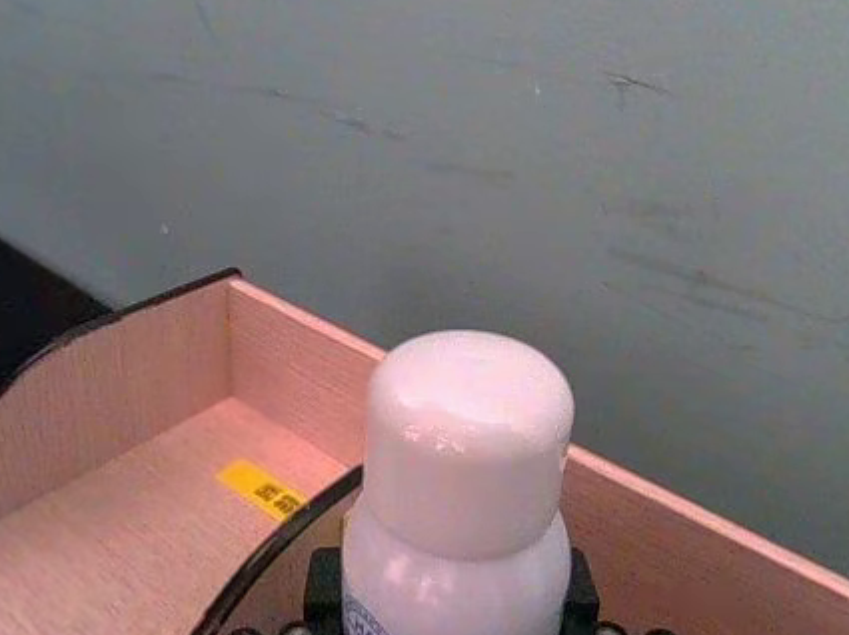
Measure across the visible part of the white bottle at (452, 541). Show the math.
Real size ≈ 3.9 cm
Opposite edges: (344, 539), (568, 544)
Size in pixels = √((568 - 344)² + (544 - 539)²) = 224 px
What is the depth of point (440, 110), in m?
0.316
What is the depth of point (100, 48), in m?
0.448
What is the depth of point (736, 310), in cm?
27.0
